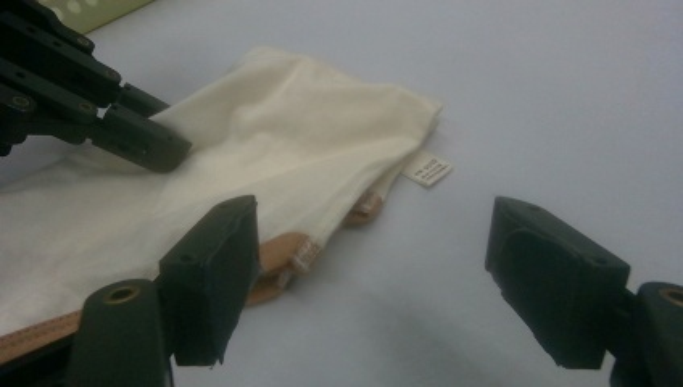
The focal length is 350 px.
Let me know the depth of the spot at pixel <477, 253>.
14.9 cm
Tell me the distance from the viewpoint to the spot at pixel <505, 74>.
22.1 cm
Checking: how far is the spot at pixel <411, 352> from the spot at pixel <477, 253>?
5.0 cm
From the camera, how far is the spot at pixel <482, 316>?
13.3 cm
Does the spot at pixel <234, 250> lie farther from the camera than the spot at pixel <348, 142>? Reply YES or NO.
NO
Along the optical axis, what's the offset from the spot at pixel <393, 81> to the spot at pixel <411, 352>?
-9.9 cm
